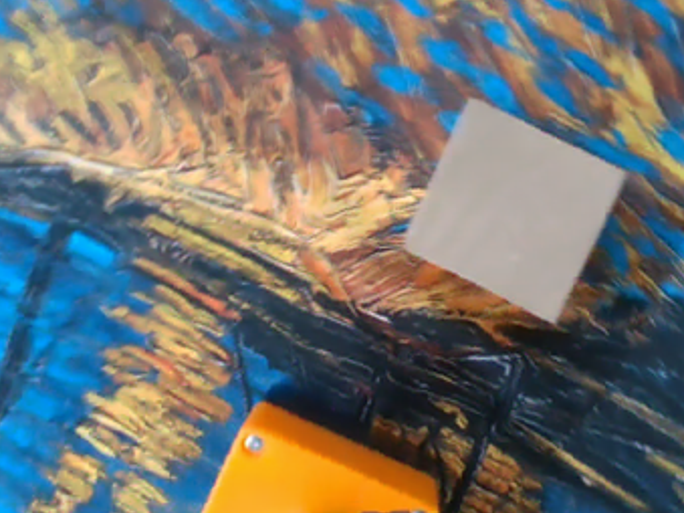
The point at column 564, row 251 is 5.8 centimeters above the tabletop.
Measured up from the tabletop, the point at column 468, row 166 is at 5.6 centimeters.
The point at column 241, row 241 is 0.0 centimeters above the tabletop.
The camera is 37.2 centimeters above the tabletop.
